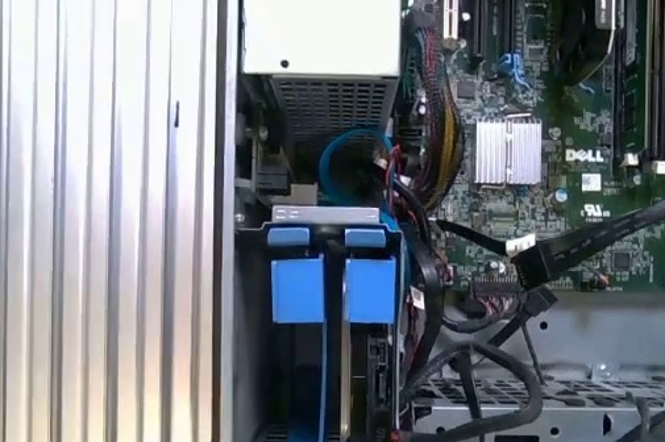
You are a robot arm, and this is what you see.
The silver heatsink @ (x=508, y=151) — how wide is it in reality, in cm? Roughly 4.2 cm.
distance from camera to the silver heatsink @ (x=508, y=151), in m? Roughly 0.340 m.
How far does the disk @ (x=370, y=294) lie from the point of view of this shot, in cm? Roughly 21.4 cm.
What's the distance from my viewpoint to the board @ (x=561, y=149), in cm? Roughly 34.9 cm.
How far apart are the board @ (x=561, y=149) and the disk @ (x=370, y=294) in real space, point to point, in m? Roughly 0.214 m.
